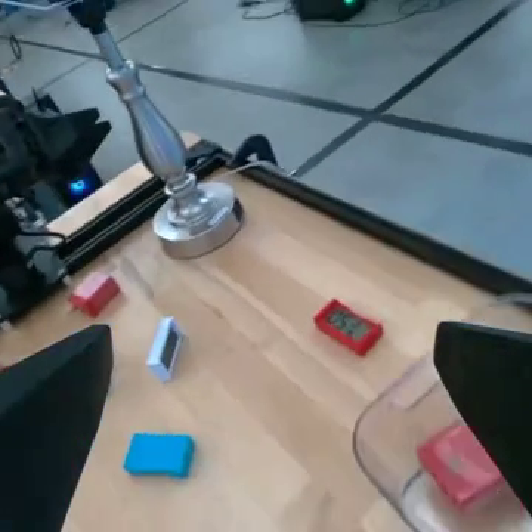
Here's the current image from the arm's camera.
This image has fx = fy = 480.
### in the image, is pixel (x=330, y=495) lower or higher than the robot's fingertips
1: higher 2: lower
2

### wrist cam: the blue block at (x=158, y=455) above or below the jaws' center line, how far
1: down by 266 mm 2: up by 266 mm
1

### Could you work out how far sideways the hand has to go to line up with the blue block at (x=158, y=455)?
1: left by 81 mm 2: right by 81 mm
1

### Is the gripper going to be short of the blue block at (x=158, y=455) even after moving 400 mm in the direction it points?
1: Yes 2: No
2

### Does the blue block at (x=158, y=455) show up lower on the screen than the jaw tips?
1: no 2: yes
2

